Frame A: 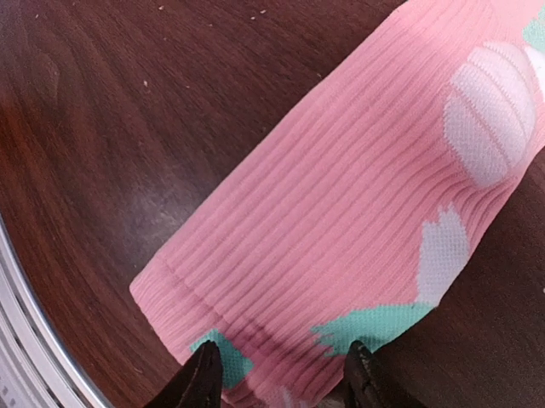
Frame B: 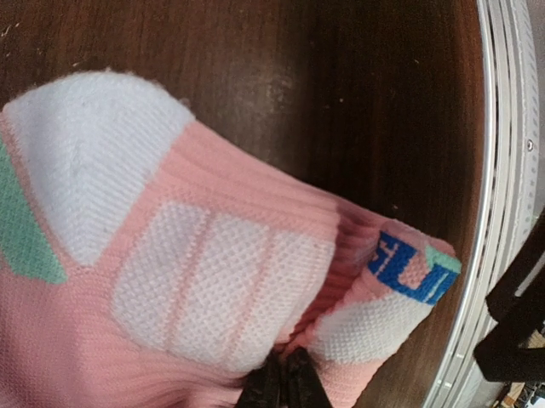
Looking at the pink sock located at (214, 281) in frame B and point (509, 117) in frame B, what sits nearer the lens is the pink sock located at (214, 281) in frame B.
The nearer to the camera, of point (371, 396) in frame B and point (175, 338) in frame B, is point (175, 338) in frame B.
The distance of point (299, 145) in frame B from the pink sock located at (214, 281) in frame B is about 45 mm.
